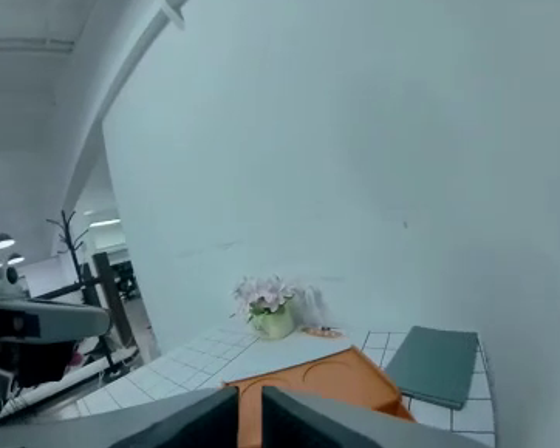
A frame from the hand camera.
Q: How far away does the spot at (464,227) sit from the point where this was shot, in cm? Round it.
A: 44 centimetres
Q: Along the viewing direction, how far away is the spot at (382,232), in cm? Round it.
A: 54 centimetres
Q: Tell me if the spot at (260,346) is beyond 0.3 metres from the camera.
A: yes
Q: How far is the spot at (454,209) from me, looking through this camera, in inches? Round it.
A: 18 inches
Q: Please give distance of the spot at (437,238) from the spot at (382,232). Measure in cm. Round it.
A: 12 centimetres
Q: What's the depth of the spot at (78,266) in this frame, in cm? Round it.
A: 174 centimetres
